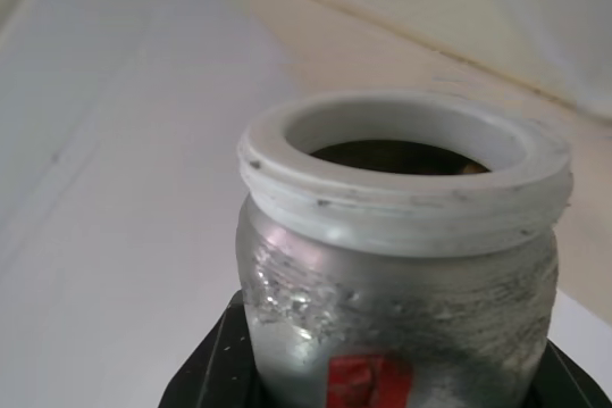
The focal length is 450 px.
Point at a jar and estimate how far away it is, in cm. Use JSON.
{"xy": [399, 281], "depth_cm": 5.3}
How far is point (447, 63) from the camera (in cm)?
27.1
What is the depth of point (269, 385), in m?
0.063
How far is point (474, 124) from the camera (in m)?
0.064
